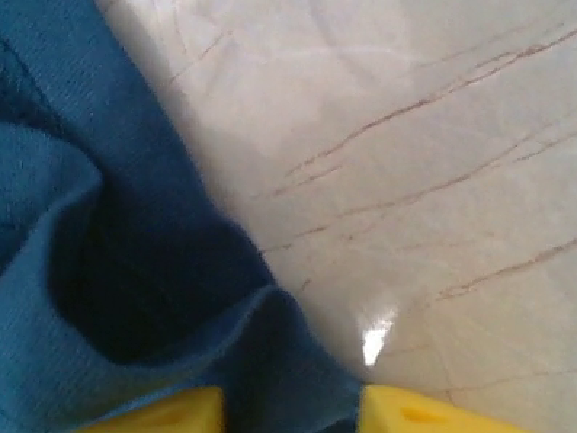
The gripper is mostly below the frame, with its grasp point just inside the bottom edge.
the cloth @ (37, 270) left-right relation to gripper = left
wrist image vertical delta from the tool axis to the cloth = up: 31 mm
